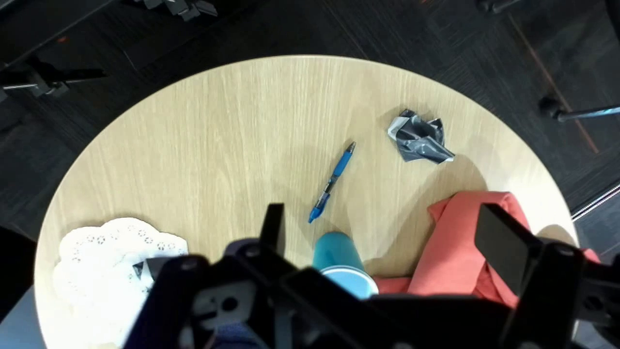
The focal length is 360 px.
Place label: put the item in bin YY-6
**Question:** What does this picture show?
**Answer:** It is a view from above of a round light-wood table holding a pen, a cup, a crumpled wrapper, a red cloth and a white doily, with a black gripper in the foreground.

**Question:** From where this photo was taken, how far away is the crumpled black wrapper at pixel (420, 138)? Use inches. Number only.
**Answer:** 18.7

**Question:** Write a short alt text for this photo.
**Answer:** A robot gripper hovers above a round wooden table with a few everyday items on it.

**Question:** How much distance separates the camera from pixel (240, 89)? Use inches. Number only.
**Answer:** 18.5

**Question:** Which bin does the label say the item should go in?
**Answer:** Bin YY-6

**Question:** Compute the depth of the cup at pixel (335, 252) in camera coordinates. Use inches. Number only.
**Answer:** 18.4

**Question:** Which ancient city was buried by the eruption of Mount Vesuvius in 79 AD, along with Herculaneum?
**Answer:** Pompeii was buried by that eruption.

